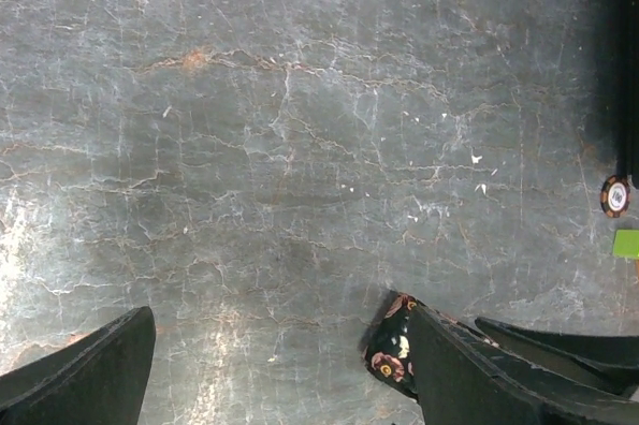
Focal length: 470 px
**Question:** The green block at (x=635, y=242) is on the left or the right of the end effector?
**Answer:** Right

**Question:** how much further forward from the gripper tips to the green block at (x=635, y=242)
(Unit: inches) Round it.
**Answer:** 8 in

